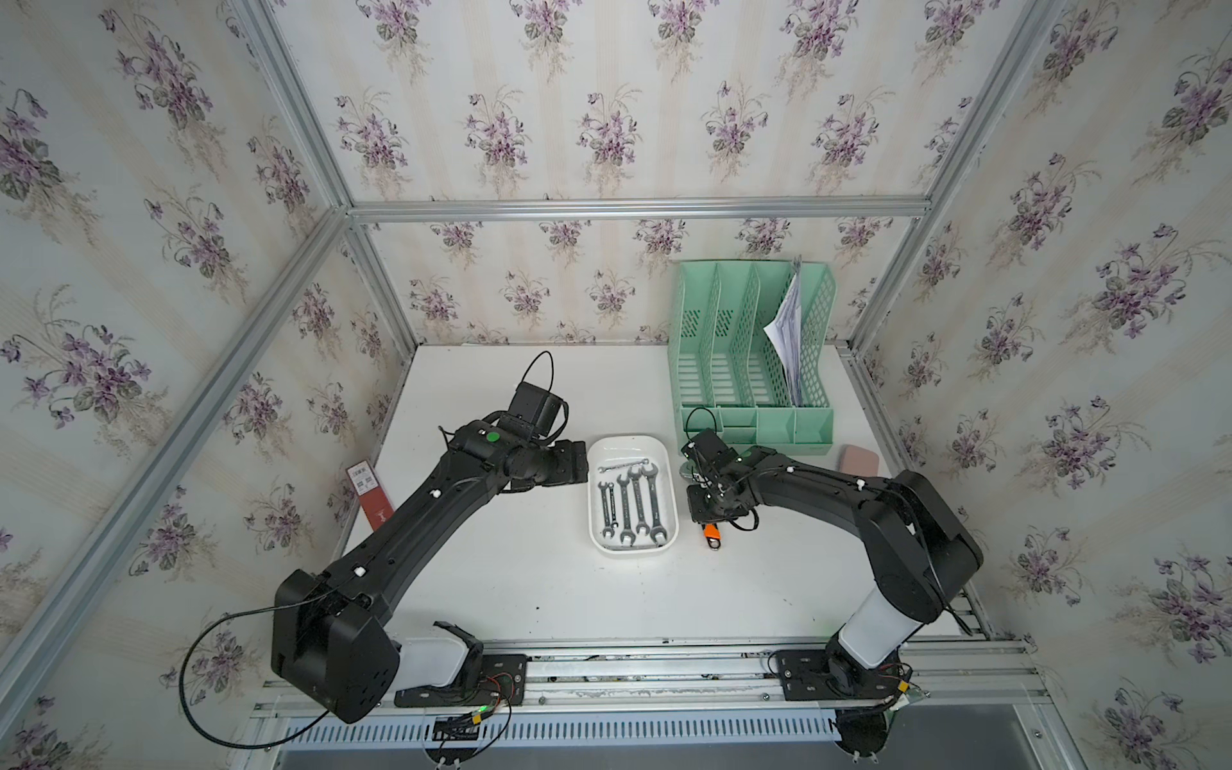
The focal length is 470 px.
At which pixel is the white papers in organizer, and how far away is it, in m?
(785, 325), 0.885 m
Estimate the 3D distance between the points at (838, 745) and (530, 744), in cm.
45.9
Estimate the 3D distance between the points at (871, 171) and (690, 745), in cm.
107.5
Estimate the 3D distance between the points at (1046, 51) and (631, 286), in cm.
81.6
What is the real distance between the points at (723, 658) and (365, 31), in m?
1.176
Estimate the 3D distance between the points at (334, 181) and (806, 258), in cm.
100.1
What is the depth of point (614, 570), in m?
0.863
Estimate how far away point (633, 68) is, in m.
0.813
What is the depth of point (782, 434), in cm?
102.1
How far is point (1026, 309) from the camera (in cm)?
78.7
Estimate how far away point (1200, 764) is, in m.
0.554
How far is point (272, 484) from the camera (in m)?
0.785
